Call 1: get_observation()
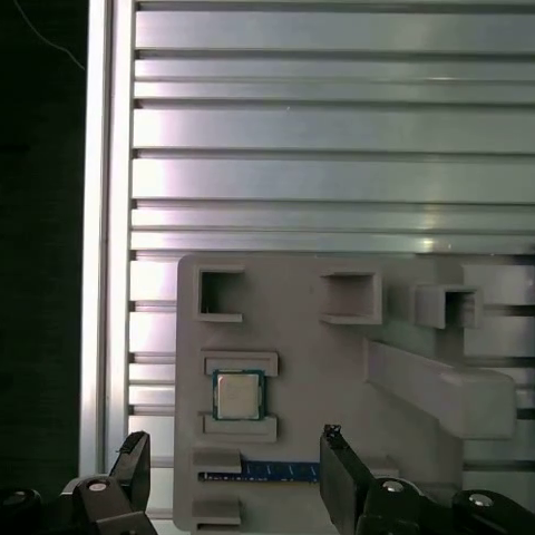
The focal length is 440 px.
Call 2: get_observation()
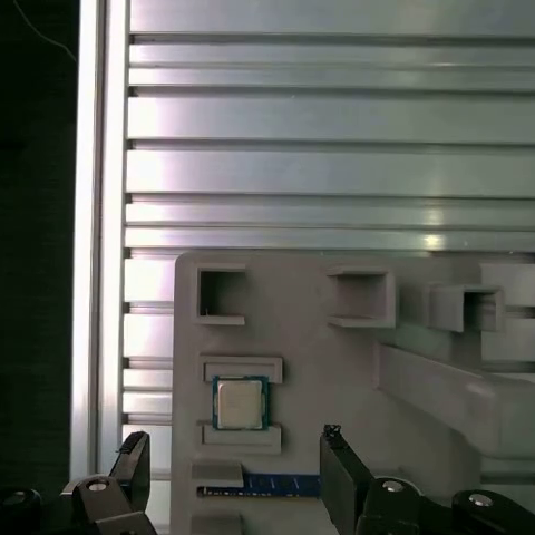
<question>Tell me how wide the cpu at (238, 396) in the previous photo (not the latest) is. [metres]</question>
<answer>0.037 m.</answer>
